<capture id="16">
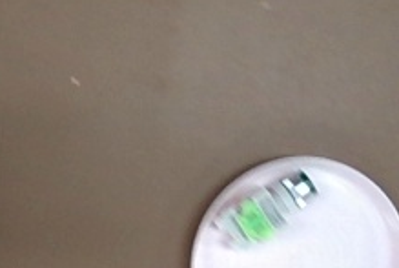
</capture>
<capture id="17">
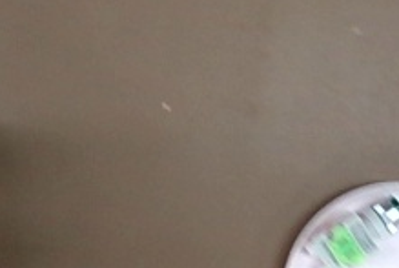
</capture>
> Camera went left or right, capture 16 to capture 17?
left
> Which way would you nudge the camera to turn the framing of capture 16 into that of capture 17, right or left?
left
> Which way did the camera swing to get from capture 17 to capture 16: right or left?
right
